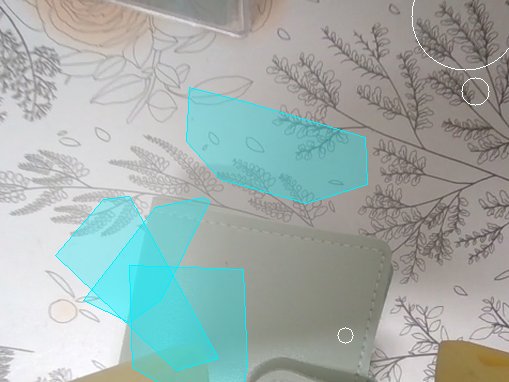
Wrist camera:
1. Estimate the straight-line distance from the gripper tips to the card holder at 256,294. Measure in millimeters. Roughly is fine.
29
